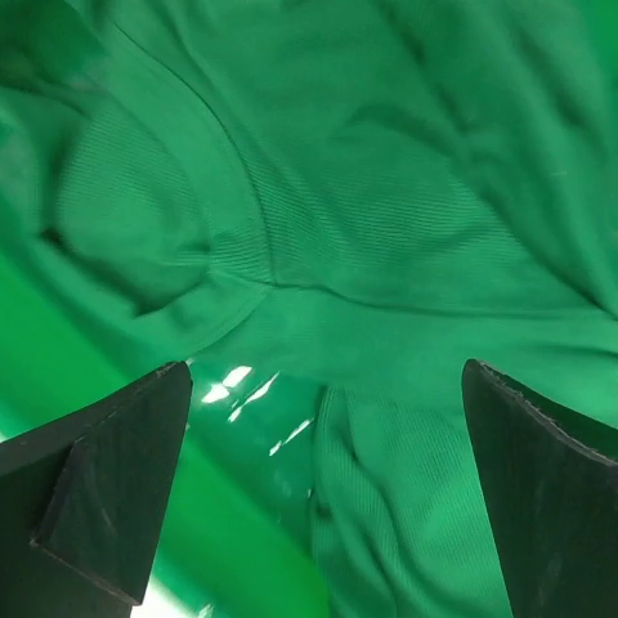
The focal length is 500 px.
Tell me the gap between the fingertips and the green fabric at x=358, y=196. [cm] 8.1
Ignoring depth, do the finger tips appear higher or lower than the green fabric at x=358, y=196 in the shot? lower
